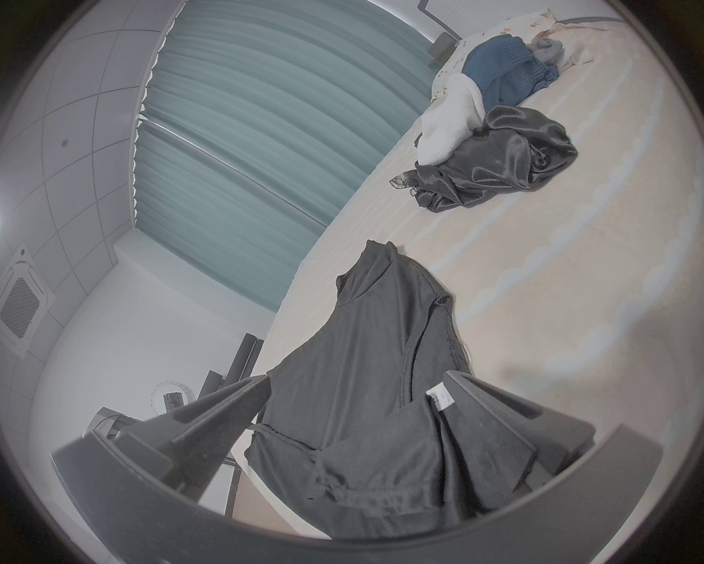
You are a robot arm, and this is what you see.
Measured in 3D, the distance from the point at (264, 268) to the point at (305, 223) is 31.8 inches.
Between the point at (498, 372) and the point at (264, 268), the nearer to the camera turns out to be the point at (498, 372).
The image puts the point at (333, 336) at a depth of 13.2 inches.
